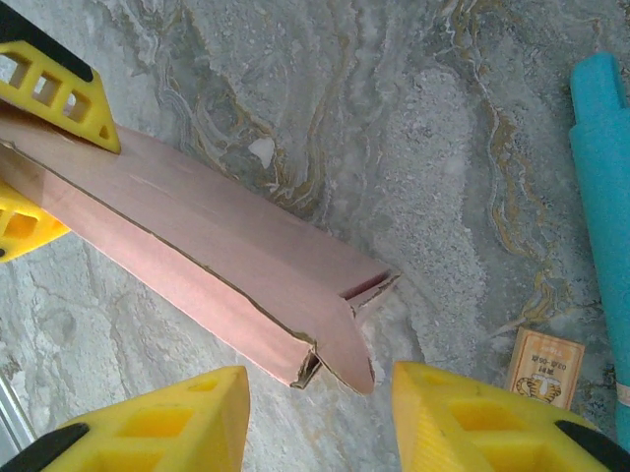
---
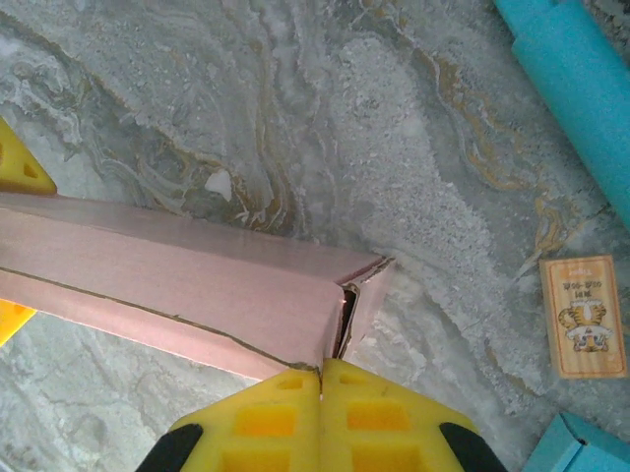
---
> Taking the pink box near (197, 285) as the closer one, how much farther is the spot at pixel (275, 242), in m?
Roughly 0.107m
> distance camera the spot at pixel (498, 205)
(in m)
Roughly 0.209m
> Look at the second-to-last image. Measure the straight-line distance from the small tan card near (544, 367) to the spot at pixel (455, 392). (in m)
Roughly 0.161m
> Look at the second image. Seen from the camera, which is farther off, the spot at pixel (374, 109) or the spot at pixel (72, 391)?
The spot at pixel (72, 391)
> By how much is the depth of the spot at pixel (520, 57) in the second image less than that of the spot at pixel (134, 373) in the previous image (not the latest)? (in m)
0.095m
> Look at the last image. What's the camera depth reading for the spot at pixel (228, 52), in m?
Roughly 0.251m
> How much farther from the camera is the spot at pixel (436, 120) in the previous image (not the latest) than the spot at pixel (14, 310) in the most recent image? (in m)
0.095m
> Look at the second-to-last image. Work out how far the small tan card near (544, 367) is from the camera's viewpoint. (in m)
Roughly 0.199m
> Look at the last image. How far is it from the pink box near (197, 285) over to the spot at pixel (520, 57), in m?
Roughly 0.189m
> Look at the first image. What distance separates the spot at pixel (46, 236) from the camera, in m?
Roughly 0.158m
